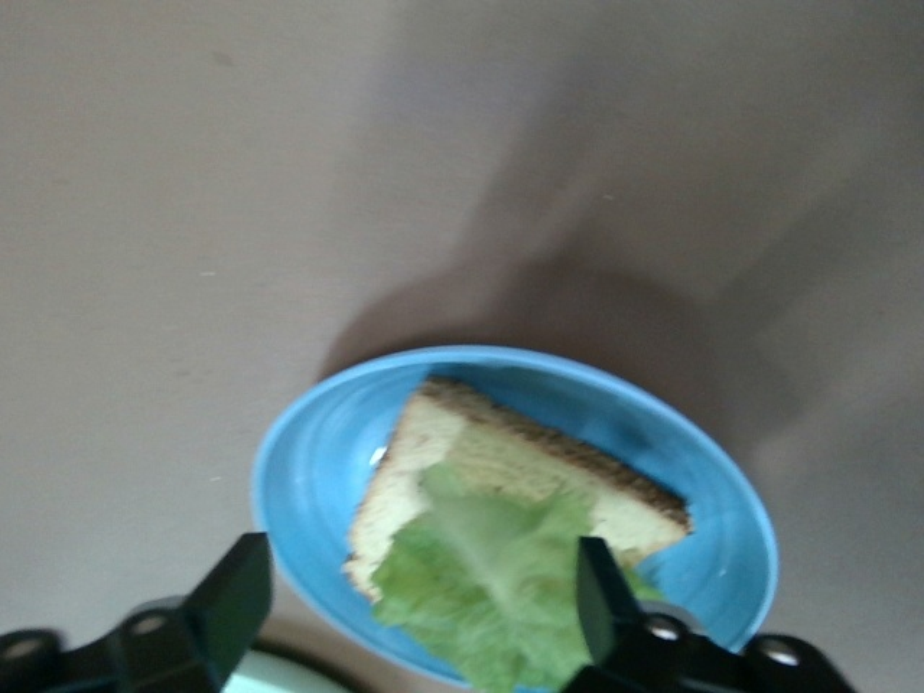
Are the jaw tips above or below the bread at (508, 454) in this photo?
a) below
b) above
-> a
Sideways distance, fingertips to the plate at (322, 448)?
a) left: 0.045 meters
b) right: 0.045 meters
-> a
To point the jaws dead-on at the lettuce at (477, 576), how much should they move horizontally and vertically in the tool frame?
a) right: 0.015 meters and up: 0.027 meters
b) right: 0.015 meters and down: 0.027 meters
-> b
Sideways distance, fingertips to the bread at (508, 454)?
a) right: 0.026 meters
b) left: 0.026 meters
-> a
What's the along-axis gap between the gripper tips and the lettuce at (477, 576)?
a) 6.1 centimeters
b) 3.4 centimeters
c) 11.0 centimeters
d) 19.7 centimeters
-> b
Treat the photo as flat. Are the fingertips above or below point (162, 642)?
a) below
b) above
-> b
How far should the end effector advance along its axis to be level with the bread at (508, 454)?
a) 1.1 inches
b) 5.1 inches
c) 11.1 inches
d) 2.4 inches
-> a
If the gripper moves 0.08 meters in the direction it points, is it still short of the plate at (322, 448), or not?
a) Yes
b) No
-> b
